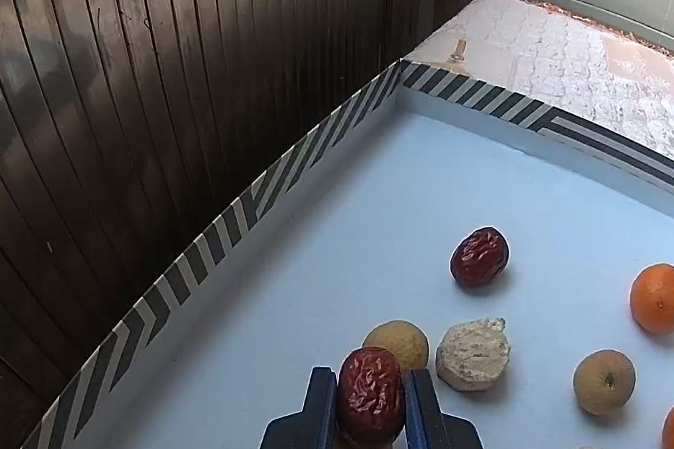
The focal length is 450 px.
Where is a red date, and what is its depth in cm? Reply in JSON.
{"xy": [483, 254], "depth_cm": 17.5}
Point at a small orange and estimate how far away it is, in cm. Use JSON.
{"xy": [663, 293], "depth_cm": 15.8}
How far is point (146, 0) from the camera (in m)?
0.209
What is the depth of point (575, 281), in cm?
19.0
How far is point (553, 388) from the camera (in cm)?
15.8
